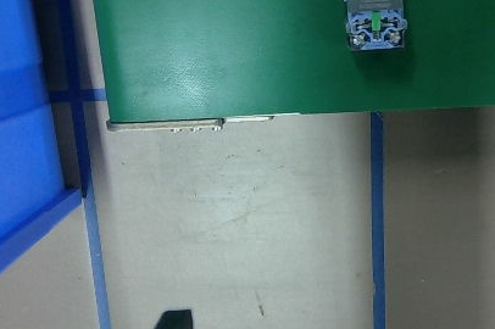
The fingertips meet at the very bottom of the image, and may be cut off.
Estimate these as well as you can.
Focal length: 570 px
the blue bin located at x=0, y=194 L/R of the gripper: left
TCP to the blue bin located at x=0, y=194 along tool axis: 21.2 centimeters
